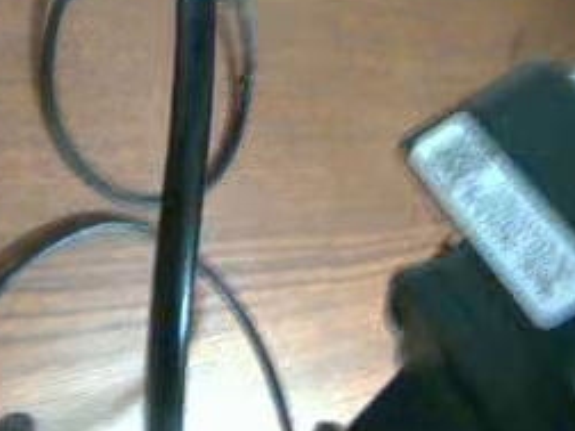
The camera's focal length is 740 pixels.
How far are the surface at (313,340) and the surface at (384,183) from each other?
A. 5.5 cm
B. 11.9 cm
B. 11.9 cm
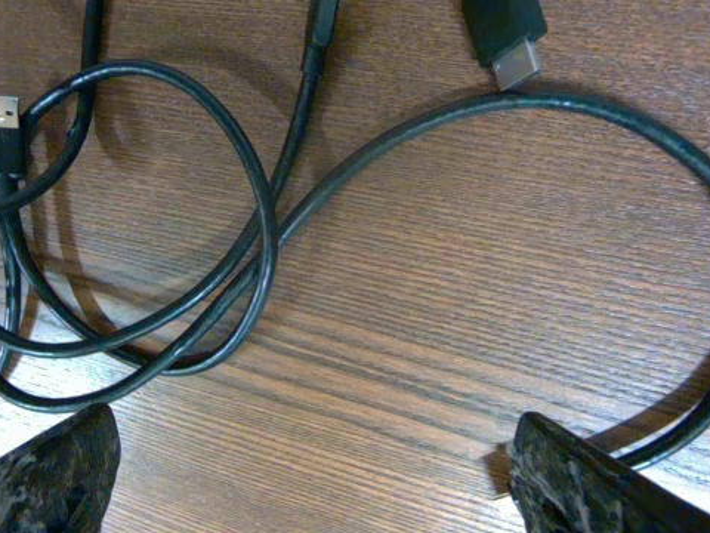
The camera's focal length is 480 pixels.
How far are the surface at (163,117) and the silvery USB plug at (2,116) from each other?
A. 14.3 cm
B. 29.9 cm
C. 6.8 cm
C. 6.8 cm
